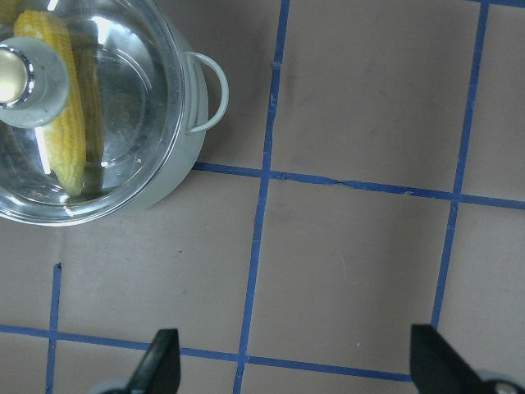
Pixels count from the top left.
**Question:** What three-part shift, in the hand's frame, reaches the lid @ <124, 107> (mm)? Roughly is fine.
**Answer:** 168 to the left, 128 up, 279 forward

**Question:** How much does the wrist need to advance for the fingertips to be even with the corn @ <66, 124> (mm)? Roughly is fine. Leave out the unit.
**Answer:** 235

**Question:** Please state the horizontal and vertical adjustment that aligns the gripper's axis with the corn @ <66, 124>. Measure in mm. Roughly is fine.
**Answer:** 211 to the left, 105 up

